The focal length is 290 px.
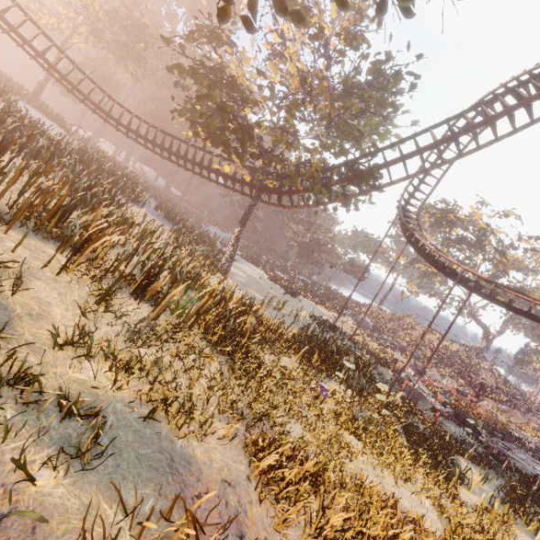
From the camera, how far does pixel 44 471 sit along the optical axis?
8.93 feet

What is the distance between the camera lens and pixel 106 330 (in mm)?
5480

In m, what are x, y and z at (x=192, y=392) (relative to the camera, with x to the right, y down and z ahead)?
(-1.35, 2.13, 5.21)

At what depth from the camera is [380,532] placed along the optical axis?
5.00 meters

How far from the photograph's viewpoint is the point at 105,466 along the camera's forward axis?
124 inches

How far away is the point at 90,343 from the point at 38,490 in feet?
7.29

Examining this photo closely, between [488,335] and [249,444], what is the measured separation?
6408 centimetres

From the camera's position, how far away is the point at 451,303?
2325 inches

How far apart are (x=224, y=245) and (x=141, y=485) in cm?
4261

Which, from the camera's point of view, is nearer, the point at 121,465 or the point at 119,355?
the point at 121,465

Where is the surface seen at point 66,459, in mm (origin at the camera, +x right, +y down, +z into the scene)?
(-2001, 1862, 2949)

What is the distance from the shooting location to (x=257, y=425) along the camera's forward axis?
5.68 m

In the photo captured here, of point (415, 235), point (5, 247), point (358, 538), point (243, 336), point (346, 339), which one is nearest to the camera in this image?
point (358, 538)

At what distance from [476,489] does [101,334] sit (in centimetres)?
1847

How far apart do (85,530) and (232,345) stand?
6.58 metres

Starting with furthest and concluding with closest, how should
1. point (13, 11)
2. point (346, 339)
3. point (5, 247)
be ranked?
point (13, 11)
point (346, 339)
point (5, 247)

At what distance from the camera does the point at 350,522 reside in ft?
16.7

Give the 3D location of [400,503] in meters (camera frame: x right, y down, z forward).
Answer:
(3.37, 6.01, 7.73)

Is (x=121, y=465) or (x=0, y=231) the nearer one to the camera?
(x=121, y=465)

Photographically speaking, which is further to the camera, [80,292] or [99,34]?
[99,34]

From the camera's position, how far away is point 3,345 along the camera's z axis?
11.8 feet

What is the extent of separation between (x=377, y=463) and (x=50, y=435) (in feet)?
28.5

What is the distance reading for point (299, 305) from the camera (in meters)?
30.6
